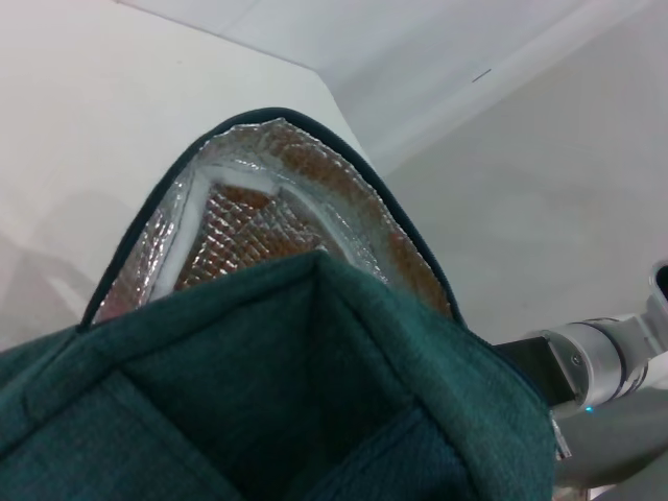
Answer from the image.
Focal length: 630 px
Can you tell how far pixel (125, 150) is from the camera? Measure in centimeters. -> It's about 42.1 cm away.
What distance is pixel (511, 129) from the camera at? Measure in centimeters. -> I'd say 148.1 cm.
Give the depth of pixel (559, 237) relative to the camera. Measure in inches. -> Approximately 58.7 in.
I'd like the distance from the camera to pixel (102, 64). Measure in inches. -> That's 17.7 in.
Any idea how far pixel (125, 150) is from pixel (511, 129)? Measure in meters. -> It's about 1.219 m.
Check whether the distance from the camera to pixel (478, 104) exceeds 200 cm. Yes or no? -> no
